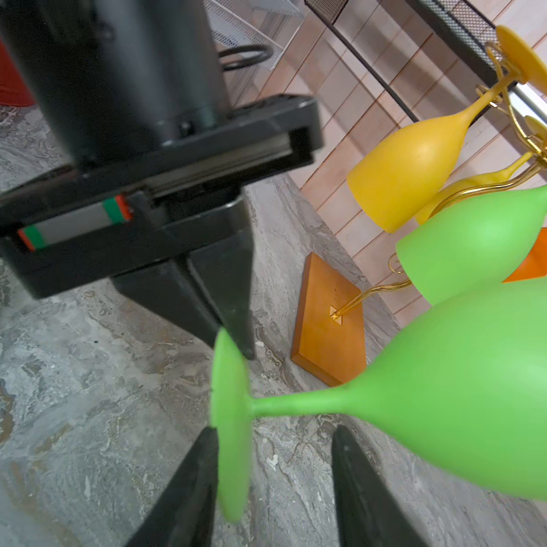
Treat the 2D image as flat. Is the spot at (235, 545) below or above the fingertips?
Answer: The spot at (235, 545) appears below the fingertips in the 2D image.
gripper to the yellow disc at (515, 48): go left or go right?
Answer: Should be right.
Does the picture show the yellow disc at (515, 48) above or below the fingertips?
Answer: The yellow disc at (515, 48) appears above the fingertips in the picture.
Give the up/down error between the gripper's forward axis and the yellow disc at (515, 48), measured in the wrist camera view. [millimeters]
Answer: 126 mm up relative to the gripper axis.
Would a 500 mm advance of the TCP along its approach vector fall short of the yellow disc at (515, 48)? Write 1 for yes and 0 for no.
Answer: 0
